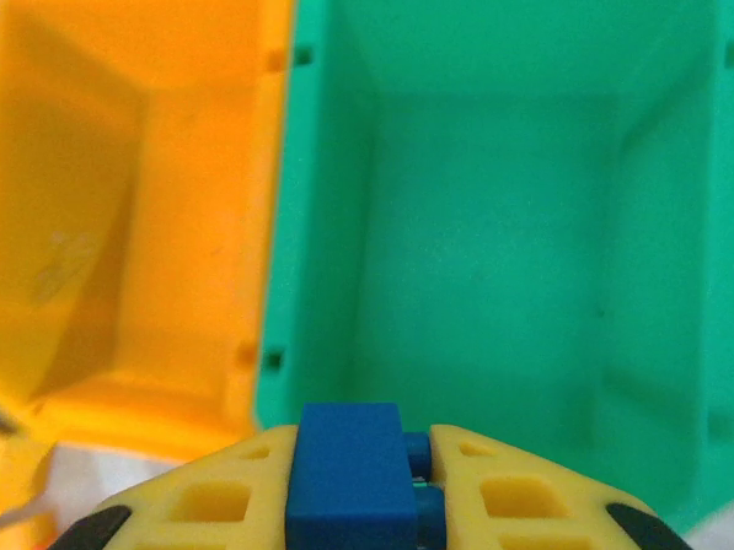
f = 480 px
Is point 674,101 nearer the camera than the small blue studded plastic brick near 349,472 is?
no

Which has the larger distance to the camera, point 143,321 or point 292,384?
point 143,321

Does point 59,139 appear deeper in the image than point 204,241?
no

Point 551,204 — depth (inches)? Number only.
7.7

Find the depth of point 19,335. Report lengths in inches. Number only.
7.2

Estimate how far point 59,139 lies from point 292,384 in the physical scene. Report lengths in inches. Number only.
5.8

